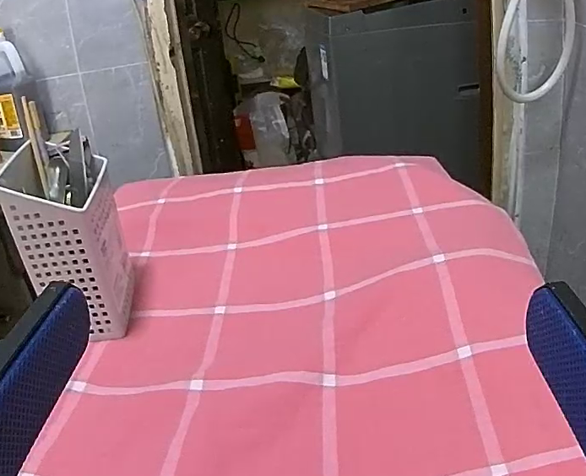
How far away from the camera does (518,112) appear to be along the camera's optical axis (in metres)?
1.02

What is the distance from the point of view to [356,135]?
141.2cm

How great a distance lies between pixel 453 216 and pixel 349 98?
90.6 centimetres

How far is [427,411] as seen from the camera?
337mm

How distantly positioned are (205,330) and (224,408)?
108 mm

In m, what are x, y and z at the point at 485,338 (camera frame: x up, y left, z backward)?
(-0.081, -0.145, -0.374)

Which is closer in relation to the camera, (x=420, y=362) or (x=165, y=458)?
(x=165, y=458)

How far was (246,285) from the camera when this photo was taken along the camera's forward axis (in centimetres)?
50.7

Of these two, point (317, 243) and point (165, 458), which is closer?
point (165, 458)

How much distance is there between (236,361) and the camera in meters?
0.41

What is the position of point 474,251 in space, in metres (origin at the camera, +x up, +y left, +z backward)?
(-0.016, -0.165, -0.457)

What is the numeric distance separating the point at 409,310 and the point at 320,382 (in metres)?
0.10

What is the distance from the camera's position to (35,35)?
0.91 m

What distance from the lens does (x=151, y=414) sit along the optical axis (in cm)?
36.3

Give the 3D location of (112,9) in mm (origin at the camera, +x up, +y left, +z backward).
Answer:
(433, 358, -899)

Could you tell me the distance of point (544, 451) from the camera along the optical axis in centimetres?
28.4

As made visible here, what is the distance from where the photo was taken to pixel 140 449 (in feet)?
1.08

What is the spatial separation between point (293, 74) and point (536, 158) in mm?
1153

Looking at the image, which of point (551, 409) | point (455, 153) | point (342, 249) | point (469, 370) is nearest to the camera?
point (551, 409)

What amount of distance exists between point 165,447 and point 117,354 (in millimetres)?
132

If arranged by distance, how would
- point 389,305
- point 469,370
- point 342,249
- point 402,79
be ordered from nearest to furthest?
point 469,370
point 389,305
point 342,249
point 402,79

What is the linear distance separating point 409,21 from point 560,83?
0.48 m

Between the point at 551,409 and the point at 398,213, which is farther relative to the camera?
the point at 398,213
